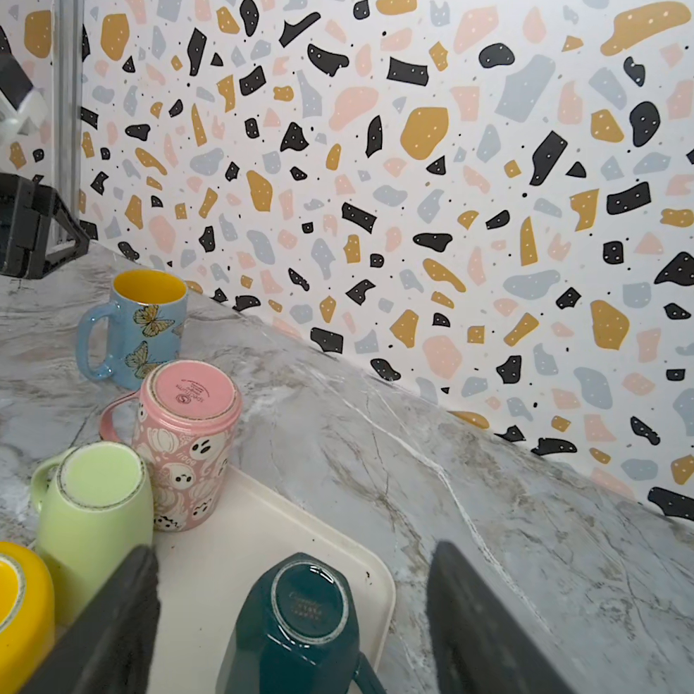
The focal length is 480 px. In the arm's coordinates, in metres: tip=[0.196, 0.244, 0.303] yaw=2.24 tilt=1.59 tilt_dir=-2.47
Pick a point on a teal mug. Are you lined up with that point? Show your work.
Teal mug: at (301, 616)
Going straight down, the gripper lands: below the image
Offset right in the image: about 0.042 m
Offset up in the image: about 0.107 m
Image right, in the arm's axes = (cos(yaw), sin(yaw)) = (cos(2.24), sin(2.24)) = (-0.620, 0.784)
Image up, in the arm's axes = (-sin(yaw), cos(yaw)) = (-0.784, -0.620)
Move = offset right * image right + offset up * image up = 0.042 * (-0.620, 0.784) + 0.107 * (-0.784, -0.620) = (-0.110, -0.033) m
Target = tip + move = (0.196, 0.244) + (-0.110, -0.033) = (0.086, 0.211) m
Distance to move = sqrt((-0.110)^2 + (-0.033)^2) = 0.115 m
Lined up (within 0.02 m)? 0.115 >= 0.02, so no
